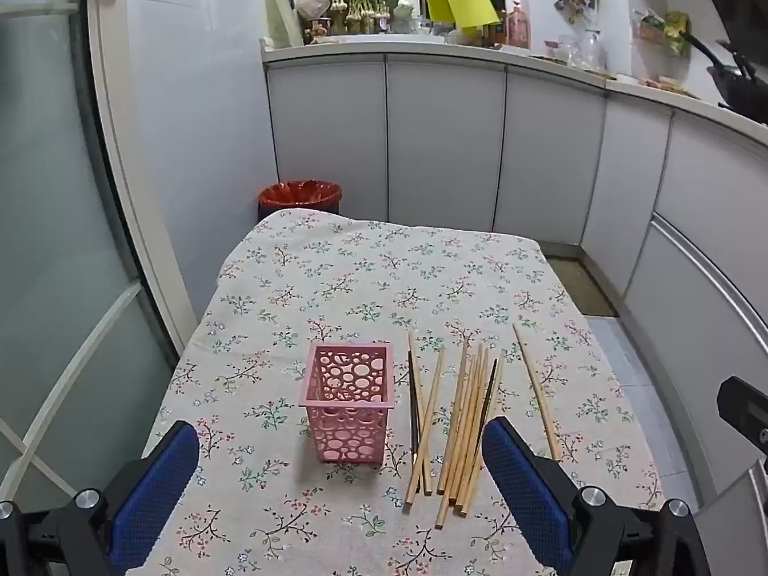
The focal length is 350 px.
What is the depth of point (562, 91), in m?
0.816
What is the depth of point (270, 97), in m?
1.008
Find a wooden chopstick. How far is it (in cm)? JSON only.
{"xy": [434, 386], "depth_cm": 41.1}
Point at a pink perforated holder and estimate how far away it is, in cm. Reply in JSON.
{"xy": [348, 388], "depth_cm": 36.7}
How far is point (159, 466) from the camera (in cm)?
7.8
